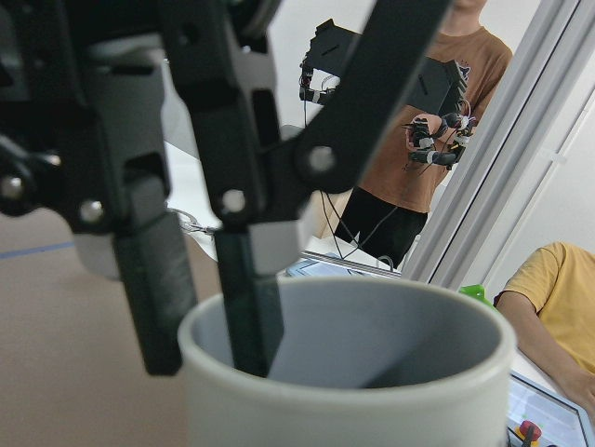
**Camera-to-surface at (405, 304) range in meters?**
0.146

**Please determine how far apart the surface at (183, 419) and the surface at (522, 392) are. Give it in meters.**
0.673

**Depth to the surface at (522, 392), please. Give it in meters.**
0.786

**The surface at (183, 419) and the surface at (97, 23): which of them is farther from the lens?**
surface at (183, 419)

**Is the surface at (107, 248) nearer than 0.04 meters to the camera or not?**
no

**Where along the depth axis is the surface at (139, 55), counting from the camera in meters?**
0.091

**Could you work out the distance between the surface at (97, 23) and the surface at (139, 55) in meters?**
0.010

